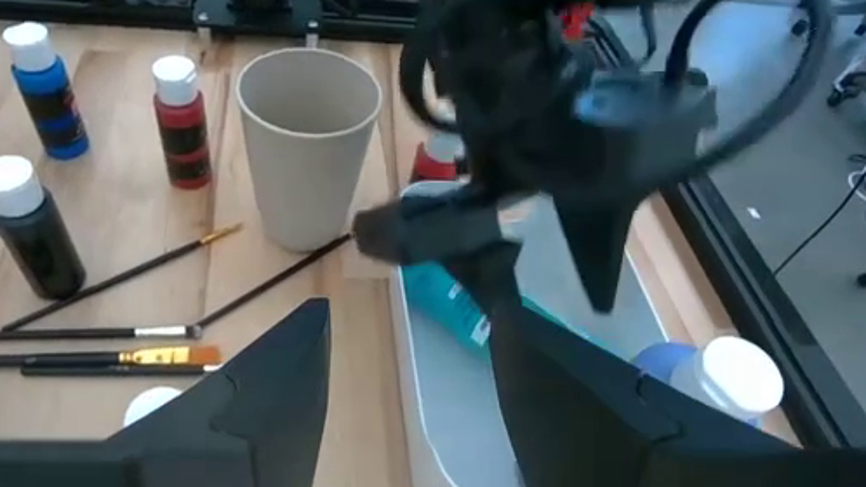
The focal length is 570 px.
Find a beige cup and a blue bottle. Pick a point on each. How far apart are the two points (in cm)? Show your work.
Beige cup: at (308, 94), depth ≈ 37.2 cm
Blue bottle: at (42, 79), depth ≈ 38.7 cm
Gap in the image plane ≈ 18.7 cm
Depth gap = 38.7 − 37.2 = 1.5 cm
Straight-line distance = √(gap in the image plane² + depth gap²) = √(18.7² + 1.5²) = 18.8 cm
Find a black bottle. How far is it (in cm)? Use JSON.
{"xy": [21, 209], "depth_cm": 30.2}
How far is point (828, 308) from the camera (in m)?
1.577
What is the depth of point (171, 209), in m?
0.421
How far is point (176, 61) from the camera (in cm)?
37.4
